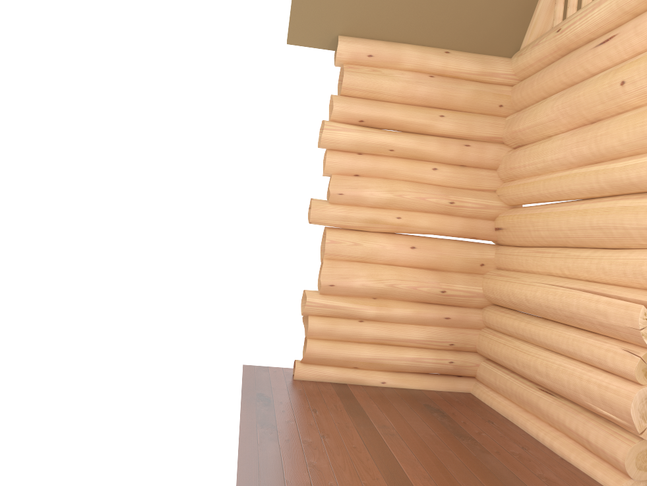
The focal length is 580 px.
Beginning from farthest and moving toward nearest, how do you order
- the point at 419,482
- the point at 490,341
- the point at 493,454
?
the point at 490,341 → the point at 493,454 → the point at 419,482

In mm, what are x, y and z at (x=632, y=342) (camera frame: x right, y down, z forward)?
(2528, 813, 4794)

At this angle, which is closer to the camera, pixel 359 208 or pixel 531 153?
pixel 531 153

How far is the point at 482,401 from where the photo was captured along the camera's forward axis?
7.24 m

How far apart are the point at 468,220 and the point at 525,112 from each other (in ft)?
4.95

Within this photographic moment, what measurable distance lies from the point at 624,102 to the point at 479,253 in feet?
9.43

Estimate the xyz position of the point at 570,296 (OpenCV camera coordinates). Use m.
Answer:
(2.33, 0.50, 5.50)

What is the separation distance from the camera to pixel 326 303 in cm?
739

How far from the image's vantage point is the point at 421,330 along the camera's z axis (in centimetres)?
758

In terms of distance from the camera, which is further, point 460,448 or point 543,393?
point 543,393

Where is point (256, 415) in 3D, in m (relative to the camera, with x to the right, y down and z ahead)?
(-0.66, 1.70, 5.76)

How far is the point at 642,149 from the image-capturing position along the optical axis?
4.92 meters

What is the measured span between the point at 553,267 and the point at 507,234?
4.00ft

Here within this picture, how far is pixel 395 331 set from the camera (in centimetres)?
753

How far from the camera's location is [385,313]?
295 inches

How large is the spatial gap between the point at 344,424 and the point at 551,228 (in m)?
2.97

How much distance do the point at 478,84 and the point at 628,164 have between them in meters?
2.97

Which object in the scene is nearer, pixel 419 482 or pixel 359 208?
pixel 419 482

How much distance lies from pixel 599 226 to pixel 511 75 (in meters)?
2.99

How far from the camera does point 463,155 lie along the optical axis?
7486mm

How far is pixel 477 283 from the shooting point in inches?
299

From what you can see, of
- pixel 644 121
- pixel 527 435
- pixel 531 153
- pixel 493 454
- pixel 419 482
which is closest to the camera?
pixel 419 482

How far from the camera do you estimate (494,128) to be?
756 centimetres
